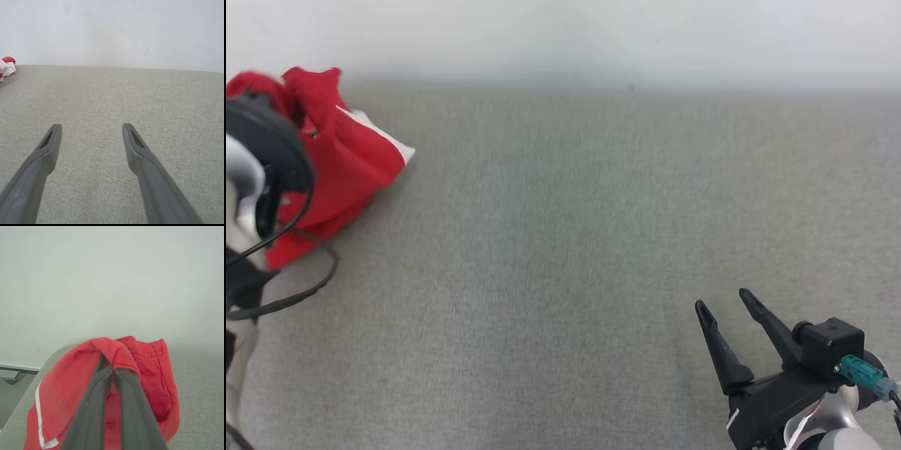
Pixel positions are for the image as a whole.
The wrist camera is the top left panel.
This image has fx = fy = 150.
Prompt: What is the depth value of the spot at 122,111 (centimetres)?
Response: 25.9 centimetres

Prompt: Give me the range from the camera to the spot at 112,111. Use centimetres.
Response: 26.2 centimetres

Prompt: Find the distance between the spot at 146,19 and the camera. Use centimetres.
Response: 44.0 centimetres

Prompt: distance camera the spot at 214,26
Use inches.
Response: 16.2 inches

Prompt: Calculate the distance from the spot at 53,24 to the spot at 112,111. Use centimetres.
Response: 44.6 centimetres

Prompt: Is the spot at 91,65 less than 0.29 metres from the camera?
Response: No

